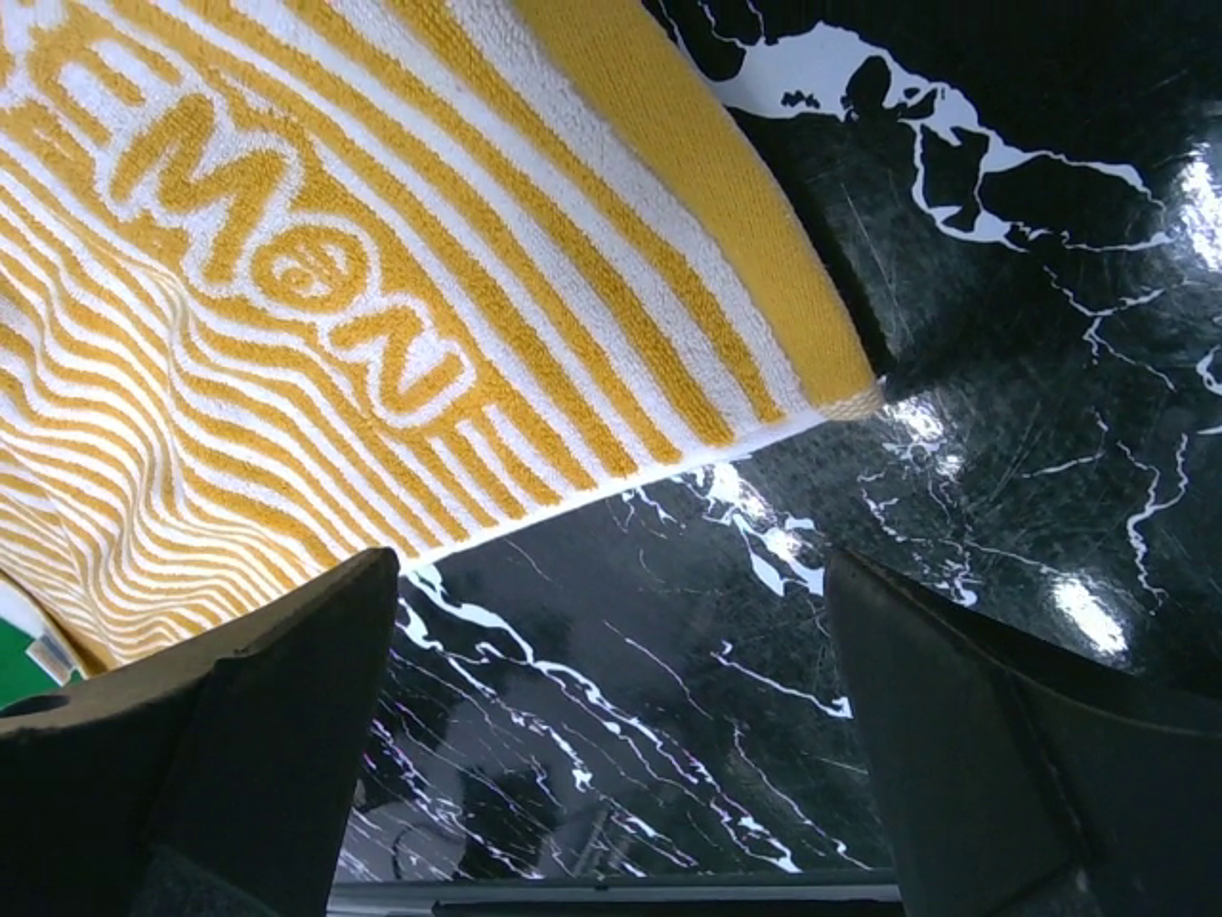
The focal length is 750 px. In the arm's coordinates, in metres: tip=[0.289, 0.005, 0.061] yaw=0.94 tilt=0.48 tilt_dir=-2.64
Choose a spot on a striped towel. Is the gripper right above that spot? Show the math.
Striped towel: pixel (413, 276)
Where the gripper would land: (693, 438)
Error right in the image ≈ -0.076 m
Error up in the image ≈ 0.030 m
Image right, in the arm's axes = (cos(yaw), sin(yaw)) = (cos(0.94), sin(0.94)) = (0.590, 0.808)
Image up, in the arm's axes = (-sin(yaw), cos(yaw)) = (-0.808, 0.590)
Move = error right * image right + error up * image up = -0.076 * (0.590, 0.808) + 0.030 * (-0.808, 0.590) = (-0.069, -0.044) m
New position = tip + move = (0.289, 0.005) + (-0.069, -0.044) = (0.220, -0.039) m
Distance to move = sqrt((-0.069)^2 + (-0.044)^2) = 0.082 m
Lined up (within 0.02 m)? 0.082 >= 0.02, so no
